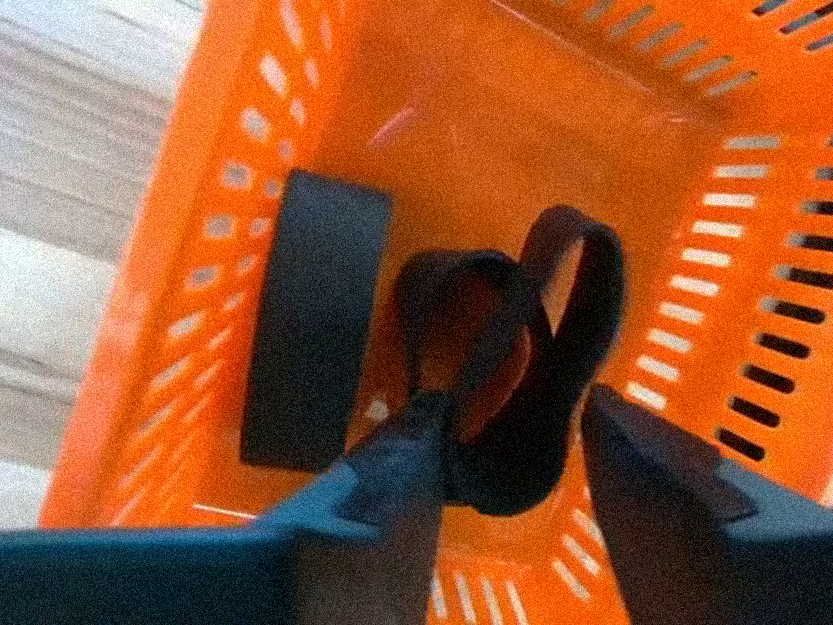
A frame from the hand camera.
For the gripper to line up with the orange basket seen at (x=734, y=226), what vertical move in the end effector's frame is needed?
1.2 inches up relative to the gripper axis.

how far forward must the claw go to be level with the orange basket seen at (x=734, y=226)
About 1.2 inches, forward only.

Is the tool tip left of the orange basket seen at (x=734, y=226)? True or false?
true

